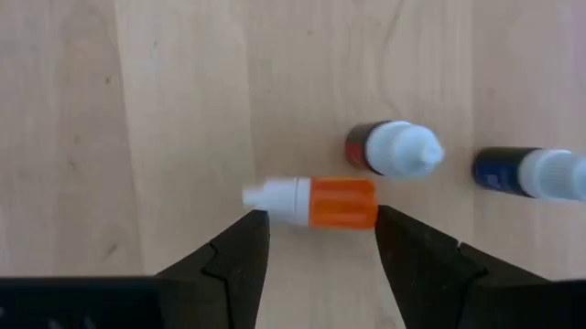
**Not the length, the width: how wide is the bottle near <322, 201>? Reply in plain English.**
To fit around the bottle near <322, 201>, the fingers should spread 0.016 meters.

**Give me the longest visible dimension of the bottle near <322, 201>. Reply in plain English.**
The real-world length of the bottle near <322, 201> comes to approximately 0.047 meters.

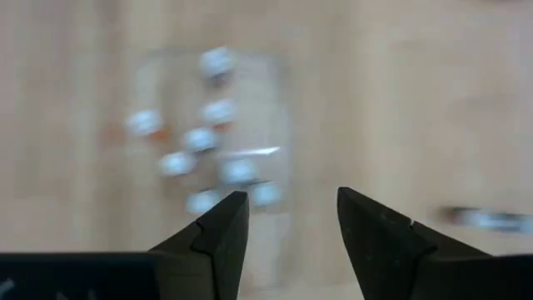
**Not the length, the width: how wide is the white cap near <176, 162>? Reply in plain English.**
To fit around the white cap near <176, 162>, the fingers should spread 0.020 meters.

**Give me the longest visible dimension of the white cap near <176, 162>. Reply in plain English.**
The real-world length of the white cap near <176, 162> comes to approximately 0.031 meters.

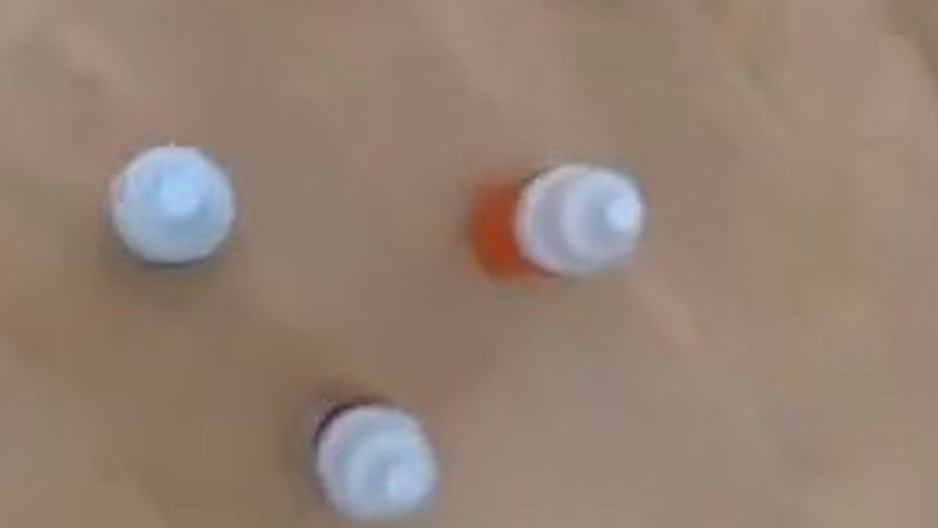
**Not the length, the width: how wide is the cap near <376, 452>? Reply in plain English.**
To fit around the cap near <376, 452>, the fingers should spread 0.019 meters.

